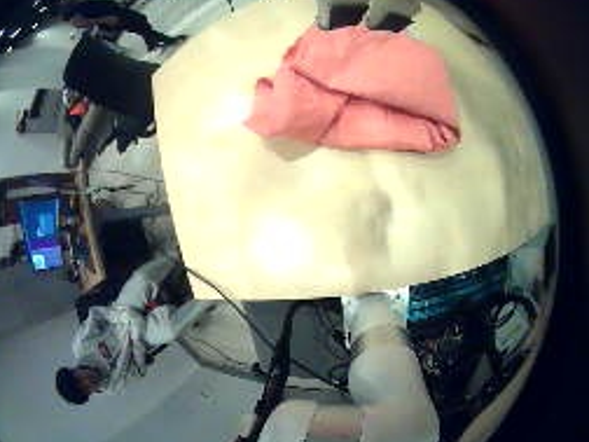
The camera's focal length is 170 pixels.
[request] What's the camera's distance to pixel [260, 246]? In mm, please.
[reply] ~336 millimeters
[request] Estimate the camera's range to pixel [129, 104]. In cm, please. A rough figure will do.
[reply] ~51 centimeters
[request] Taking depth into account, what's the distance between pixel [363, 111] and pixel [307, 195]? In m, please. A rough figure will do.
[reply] ~0.16 meters
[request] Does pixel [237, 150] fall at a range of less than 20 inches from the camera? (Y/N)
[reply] Y
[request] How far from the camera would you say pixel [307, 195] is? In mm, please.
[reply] ~308 millimeters
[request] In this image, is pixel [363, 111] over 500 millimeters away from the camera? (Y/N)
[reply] N
